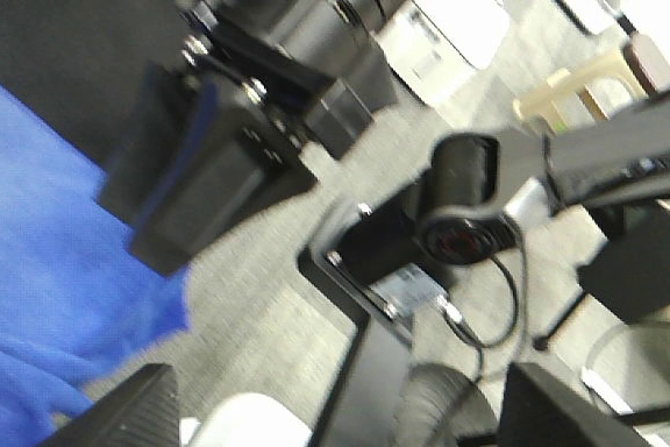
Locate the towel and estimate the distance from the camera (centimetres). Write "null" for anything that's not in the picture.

(29, 268), 40.6 centimetres

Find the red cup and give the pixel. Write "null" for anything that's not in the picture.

null

